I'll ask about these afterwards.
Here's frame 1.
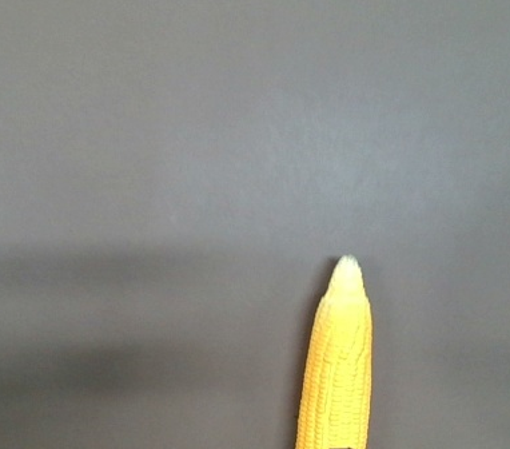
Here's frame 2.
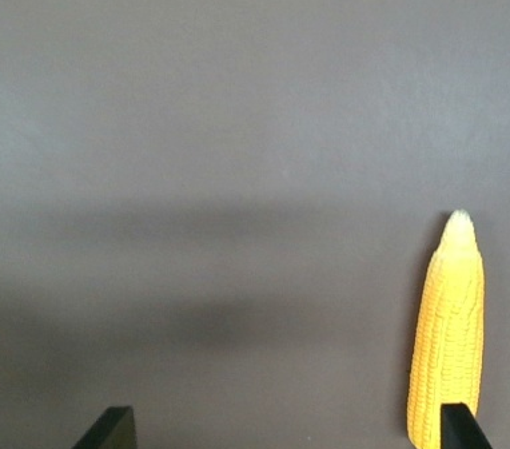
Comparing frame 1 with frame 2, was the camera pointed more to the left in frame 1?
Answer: no
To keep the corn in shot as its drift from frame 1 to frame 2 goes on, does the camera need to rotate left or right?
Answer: right
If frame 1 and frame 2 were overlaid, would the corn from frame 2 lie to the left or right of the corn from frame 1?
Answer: right
